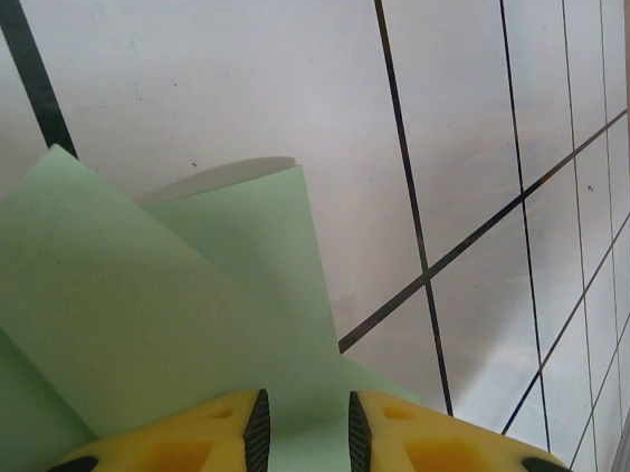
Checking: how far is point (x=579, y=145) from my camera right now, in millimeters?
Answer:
about 302 mm
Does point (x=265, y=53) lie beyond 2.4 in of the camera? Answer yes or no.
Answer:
yes
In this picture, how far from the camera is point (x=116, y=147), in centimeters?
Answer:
about 7.7 cm
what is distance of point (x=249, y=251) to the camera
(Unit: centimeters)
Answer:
about 9.8 cm
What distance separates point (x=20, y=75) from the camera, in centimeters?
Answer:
about 6.6 cm
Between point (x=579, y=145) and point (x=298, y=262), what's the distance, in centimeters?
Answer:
about 27.3 cm
